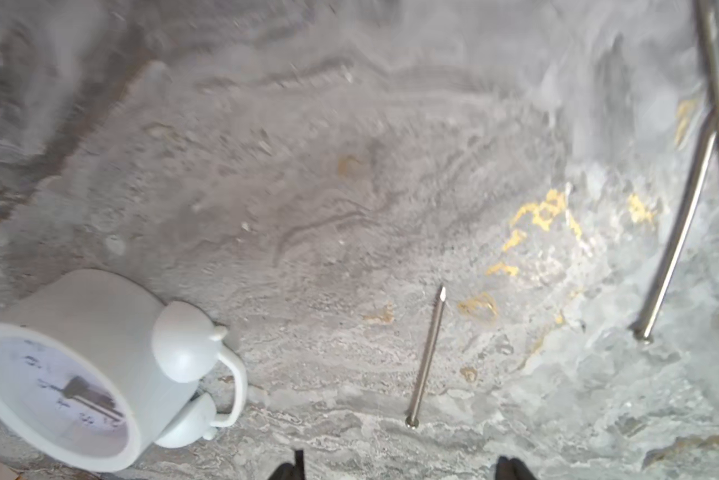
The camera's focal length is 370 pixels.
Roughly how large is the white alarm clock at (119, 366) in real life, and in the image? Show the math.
Actual size ≈ 11.2 cm
Edge pixels: (11, 428), (207, 317)
Apparent size = √((207 − 11)² + (428 − 317)²) = 225 px
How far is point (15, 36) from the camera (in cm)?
13.6
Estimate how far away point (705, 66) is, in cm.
10.4
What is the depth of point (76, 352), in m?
0.146
